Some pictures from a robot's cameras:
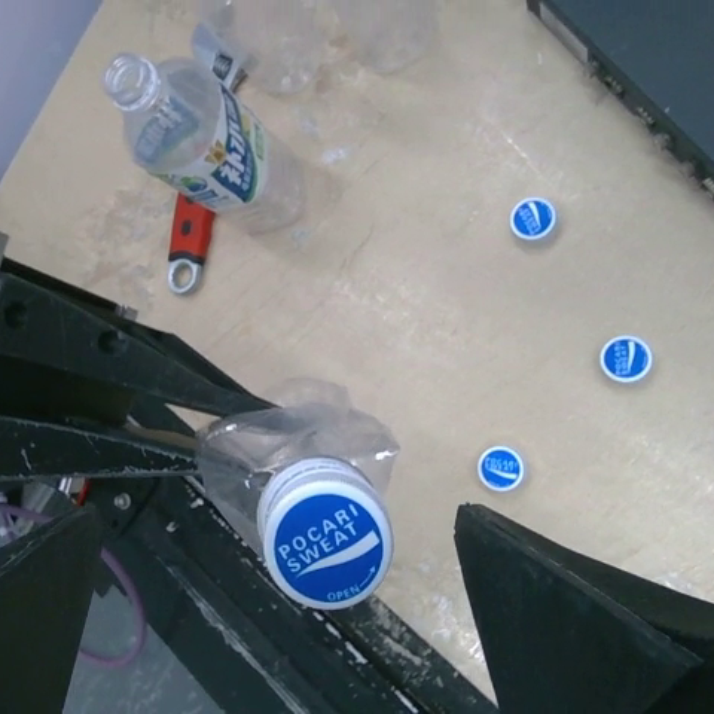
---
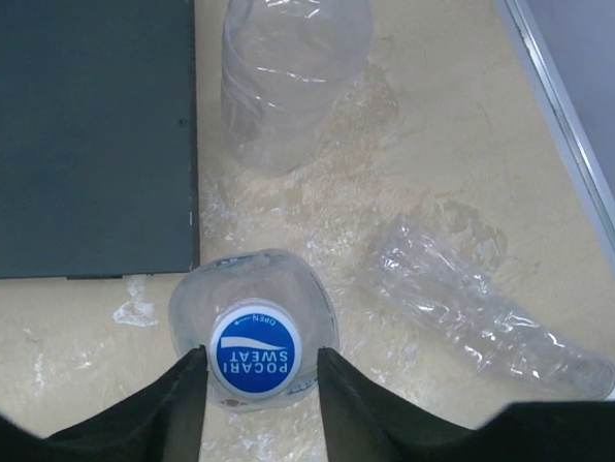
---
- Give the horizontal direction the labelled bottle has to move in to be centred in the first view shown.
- Right.
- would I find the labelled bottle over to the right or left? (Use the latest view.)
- Right.
